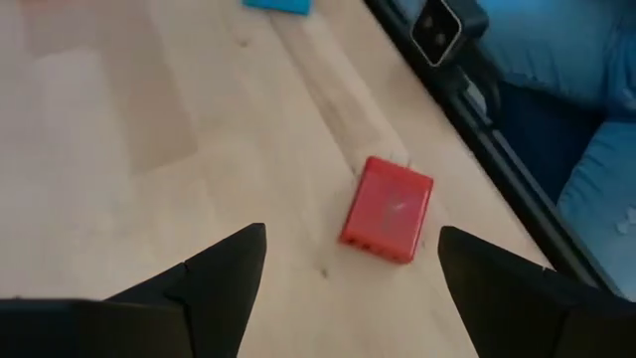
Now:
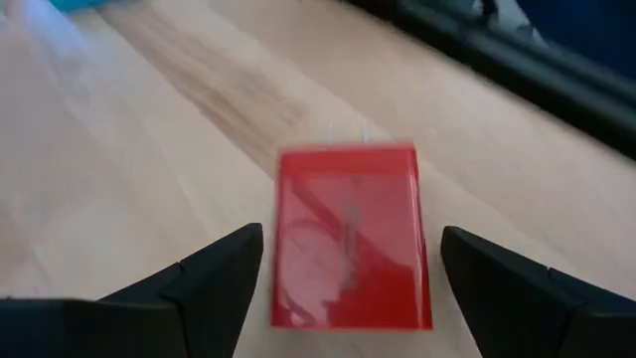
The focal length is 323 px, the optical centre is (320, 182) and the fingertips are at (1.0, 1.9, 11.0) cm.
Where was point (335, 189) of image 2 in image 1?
[389, 187]
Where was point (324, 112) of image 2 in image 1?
[388, 141]
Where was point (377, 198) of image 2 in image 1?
[407, 198]
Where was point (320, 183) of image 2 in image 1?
[383, 181]
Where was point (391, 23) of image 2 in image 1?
[439, 106]
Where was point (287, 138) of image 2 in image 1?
[364, 148]
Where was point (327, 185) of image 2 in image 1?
[386, 183]
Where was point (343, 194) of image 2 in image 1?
[392, 190]
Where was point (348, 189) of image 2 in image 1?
[395, 189]
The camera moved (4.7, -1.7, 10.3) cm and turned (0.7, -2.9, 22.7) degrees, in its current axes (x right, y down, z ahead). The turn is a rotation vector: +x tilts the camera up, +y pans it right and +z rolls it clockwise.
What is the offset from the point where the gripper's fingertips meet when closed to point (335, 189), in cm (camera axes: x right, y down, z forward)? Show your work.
In image 1: (389, 187)
Lens distortion: small
Without the rotation = (389, 187) rotated by (-0.7, 2.9, -22.7) degrees = (403, 160)
Parallax in x = 403 - 335 = 68 px
Pixels from centre = 403 - 320 = 83 px
Depth = (focal length * move right - pixels from centre * move ahead) / parallax = (323 * 4.7 - 83 * 10.3) / 68 = (1518.1 - 854.9) / 68 = 663.2 / 68 = 9.8 cm
Right of the camera = (x - centre x) * depth / focal length = (335 - 320) * 9.8 / 323 = 0.5 cm
Down from the camera = (y - centre y) * depth / focal length = (189 - 182) * 9.8 / 323 = 0.2 cm
From the fingertips = (right, down, depth) - fingertips = (0.5, 0.2, 9.8) - (1.0, 1.9, 11.0) = (-0.5, -1.7, -1.2) cm
Is that point where the fingertips would close? no
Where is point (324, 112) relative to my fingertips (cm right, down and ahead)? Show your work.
In image 1: (388, 141)
Lens distortion: small
Without the rotation = (388, 141) rotated by (-0.7, 2.9, -22.7) degrees = (384, 118)
Parallax in x = 384 - 324 = 60 px
Pixels from centre = 384 - 320 = 64 px
Depth = (focal length * move right - pixels from centre * move ahead) / parallax = (323 * 4.7 - 64 * 10.3) / 60 = (1518.1 - 659.2) / 60 = 858.9 / 60 = 14.3 cm
Right of the camera = (x - centre x) * depth / focal length = (324 - 320) * 14.3 / 323 = 0.2 cm
Down from the camera = (y - centre y) * depth / focal length = (112 - 182) * 14.3 / 323 = -3.1 cm
From the fingertips = (right, down, depth) - fingertips = (0.2, -3.1, 14.3) - (1.0, 1.9, 11.0) = (-0.8, -5.0, 3.3) cm
Is that point where the fingertips would close? no
